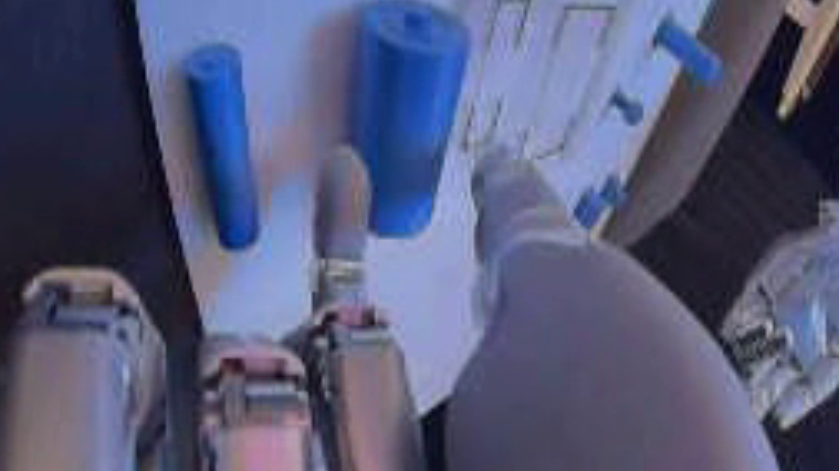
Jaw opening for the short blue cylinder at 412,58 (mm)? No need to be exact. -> 31 millimeters
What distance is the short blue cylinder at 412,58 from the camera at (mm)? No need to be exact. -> 114 millimeters
